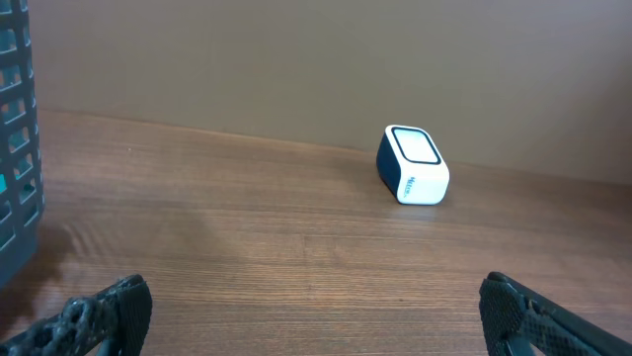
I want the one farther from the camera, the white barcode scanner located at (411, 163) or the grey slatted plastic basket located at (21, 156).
white barcode scanner
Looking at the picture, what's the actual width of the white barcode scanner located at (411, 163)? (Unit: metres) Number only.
0.113
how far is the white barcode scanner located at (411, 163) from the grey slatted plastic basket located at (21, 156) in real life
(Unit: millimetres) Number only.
452
